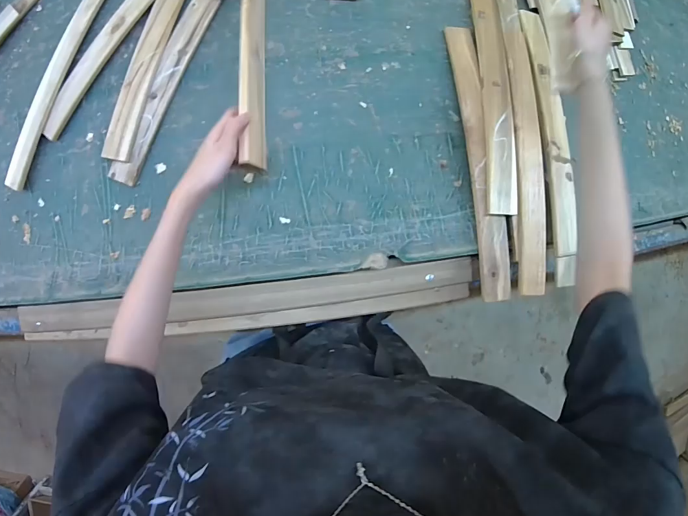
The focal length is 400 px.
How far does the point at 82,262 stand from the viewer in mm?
470

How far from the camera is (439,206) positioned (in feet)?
1.802

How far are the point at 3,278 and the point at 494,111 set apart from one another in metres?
0.779

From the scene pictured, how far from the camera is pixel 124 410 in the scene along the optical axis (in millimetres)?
248

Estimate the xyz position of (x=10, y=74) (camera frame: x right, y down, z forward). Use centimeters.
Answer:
(-55.5, -30.5, 43.6)

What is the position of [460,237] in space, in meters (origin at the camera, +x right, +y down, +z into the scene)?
(0.162, -0.027, 0.540)

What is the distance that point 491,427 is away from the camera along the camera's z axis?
0.219 meters

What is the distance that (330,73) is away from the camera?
1.708ft

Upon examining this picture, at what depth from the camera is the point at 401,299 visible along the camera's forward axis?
1.853 ft

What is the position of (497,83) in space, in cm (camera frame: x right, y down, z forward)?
(23.1, -25.2, 51.6)

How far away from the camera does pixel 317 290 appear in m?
0.540

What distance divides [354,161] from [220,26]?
284mm

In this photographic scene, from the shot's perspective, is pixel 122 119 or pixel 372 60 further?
pixel 372 60

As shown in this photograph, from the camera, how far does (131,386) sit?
0.284 metres

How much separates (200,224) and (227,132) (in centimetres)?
16.2

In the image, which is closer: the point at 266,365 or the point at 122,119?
the point at 266,365

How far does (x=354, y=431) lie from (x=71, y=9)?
709mm

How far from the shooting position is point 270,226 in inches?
20.28

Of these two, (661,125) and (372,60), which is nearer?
(372,60)

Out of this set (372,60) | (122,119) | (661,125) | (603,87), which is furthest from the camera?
(661,125)

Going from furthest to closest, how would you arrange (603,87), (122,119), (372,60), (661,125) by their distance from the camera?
(661,125)
(372,60)
(122,119)
(603,87)

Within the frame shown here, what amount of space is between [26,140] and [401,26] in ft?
1.969

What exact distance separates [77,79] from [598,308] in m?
0.696
